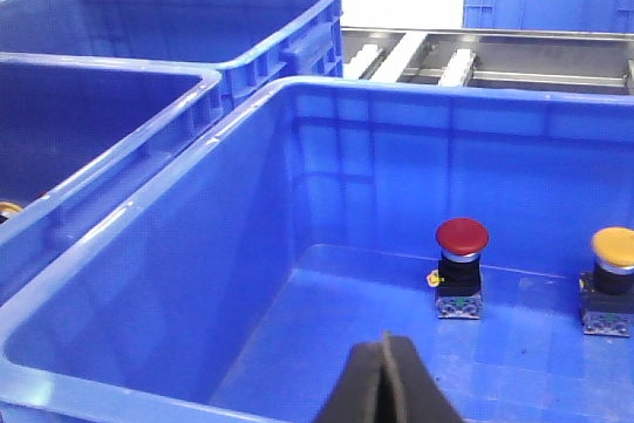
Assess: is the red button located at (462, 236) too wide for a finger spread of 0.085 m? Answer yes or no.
No
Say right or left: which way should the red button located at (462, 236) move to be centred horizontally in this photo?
Left
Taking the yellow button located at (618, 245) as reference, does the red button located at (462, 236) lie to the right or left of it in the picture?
Left
